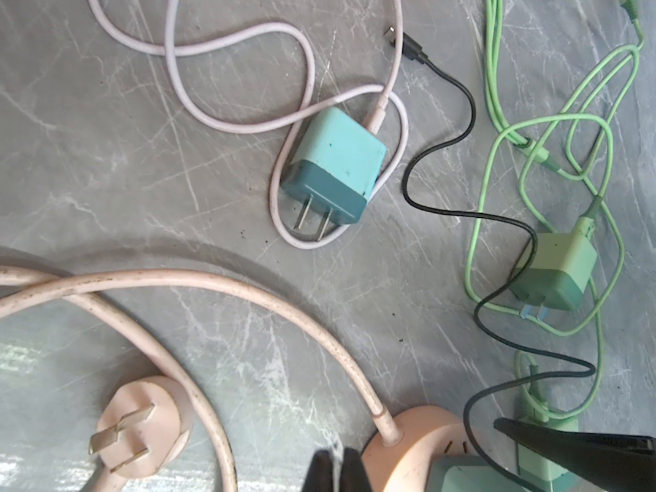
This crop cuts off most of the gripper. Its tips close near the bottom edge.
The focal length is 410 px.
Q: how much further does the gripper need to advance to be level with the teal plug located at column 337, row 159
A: around 139 millimeters
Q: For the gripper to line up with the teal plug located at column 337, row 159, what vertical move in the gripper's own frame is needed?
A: up 27 millimeters
